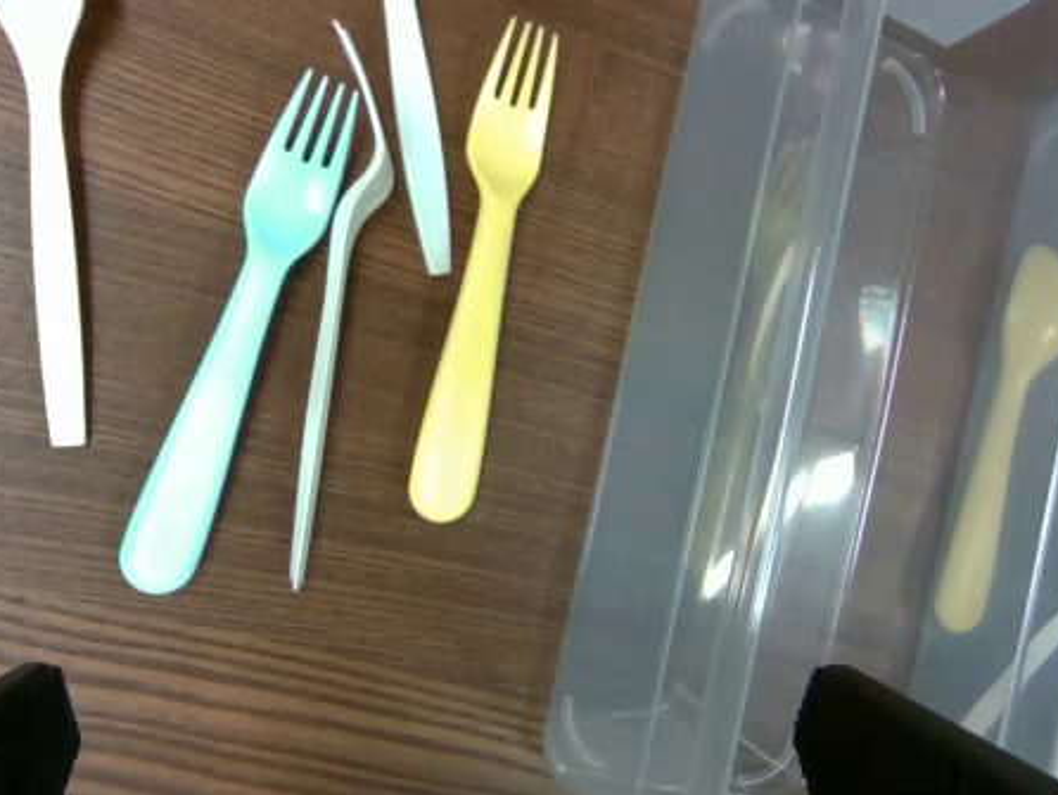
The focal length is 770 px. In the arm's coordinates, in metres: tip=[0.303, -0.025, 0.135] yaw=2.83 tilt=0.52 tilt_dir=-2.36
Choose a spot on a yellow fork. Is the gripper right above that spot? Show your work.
Yellow fork: pixel (506, 138)
Spot straight below the gripper: (313, 538)
Offset right in the image ≈ 0.060 m
Offset up in the image ≈ 0.129 m
Image right, in the arm's axes = (cos(yaw), sin(yaw)) = (cos(2.83), sin(2.83)) = (-0.952, 0.307)
Image up, in the arm's axes = (-sin(yaw), cos(yaw)) = (-0.307, -0.952)
Move = offset right × image right + offset up × image up = 0.060 × (-0.952, 0.307) + 0.129 × (-0.307, -0.952) = (-0.097, -0.104) m
New position = tip + move = (0.303, -0.025) + (-0.097, -0.104) = (0.206, -0.129) m
Distance to move = √((-0.097)² + (-0.104)²) = 0.142 m
Lined up (within 0.02 m)? 0.142 ≥ 0.02, so no
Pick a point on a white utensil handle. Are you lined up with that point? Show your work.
White utensil handle: pixel (53, 238)
Spot straight below the gripper: (313, 538)
Offset right in the image ≈ -0.074 m
Offset up in the image ≈ 0.086 m
Image right, in the arm's axes = (cos(yaw), sin(yaw)) = (cos(2.83), sin(2.83)) = (-0.952, 0.307)
Image up, in the arm's axes = (-sin(yaw), cos(yaw)) = (-0.307, -0.952)
Move = offset right × image right + offset up × image up = -0.074 × (-0.952, 0.307) + 0.086 × (-0.307, -0.952) = (0.044, -0.105) m
New position = tip + move = (0.303, -0.025) + (0.044, -0.105) = (0.347, -0.130) m
Distance to move = √(0.044² + (-0.105)²) = 0.114 m
Lined up (within 0.02 m)? 0.114 ≥ 0.02, so no
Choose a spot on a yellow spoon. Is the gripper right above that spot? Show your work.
Yellow spoon: pixel (1044, 297)
Spot straight below the gripper: (313, 538)
Offset right in the image ≈ 0.291 m
Offset up in the image ≈ 0.091 m
Image right, in the arm's axes = (cos(yaw), sin(yaw)) = (cos(2.83), sin(2.83)) = (-0.952, 0.307)
Image up, in the arm's axes = (-sin(yaw), cos(yaw)) = (-0.307, -0.952)
Move = offset right × image right + offset up × image up = 0.291 × (-0.952, 0.307) + 0.091 × (-0.307, -0.952) = (-0.305, 0.003) m
New position = tip + move = (0.303, -0.025) + (-0.305, 0.003) = (-0.002, -0.022) m
Distance to move = √((-0.305)² + 0.003²) = 0.305 m
Lined up (within 0.02 m)? 0.305 ≥ 0.02, so no
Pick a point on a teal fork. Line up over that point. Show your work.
Teal fork: pixel (295, 179)
Spot straight below the gripper: (313, 538)
Offset right in the image ≈ -0.008 m
Offset up in the image ≈ 0.109 m
Image right, in the arm's axes = (cos(yaw), sin(yaw)) = (cos(2.83), sin(2.83)) = (-0.952, 0.307)
Image up, in the arm's axes = (-sin(yaw), cos(yaw)) = (-0.307, -0.952)
Move = offset right × image right + offset up × image up = -0.008 × (-0.952, 0.307) + 0.109 × (-0.307, -0.952) = (-0.026, -0.106) m
New position = tip + move = (0.303, -0.025) + (-0.026, -0.106) = (0.277, -0.131) m
Distance to move = √((-0.026)² + (-0.106)²) = 0.109 m
Lined up before the move (within 0.02 m)? 0.109 ≥ 0.02, so no
